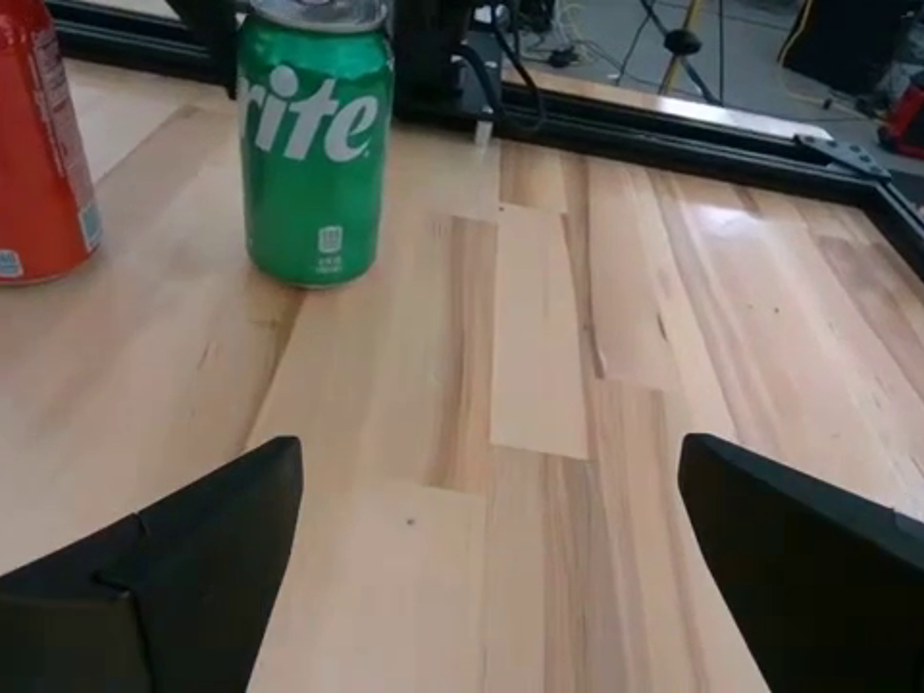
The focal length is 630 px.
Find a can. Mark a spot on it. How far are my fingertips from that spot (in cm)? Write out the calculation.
Where the fingertips would meet: at (501, 457), depth ≈ 10.9 cm
Can: at (314, 45), depth ≈ 23.3 cm
Ahead = object depth - fingertip depth = 23.3 - 10.9 = 12.4 cm
Right of the fingertips ≈ -5.8 cm
Down from the fingertips ≈ -13.3 cm
Straight-line distance = √(ahead² + right² + down²) = √(12.4² + (-5.8)² + (-13.3)²) = 19.1 cm
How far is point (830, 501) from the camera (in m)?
0.076
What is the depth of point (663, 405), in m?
0.288
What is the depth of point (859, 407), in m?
0.309
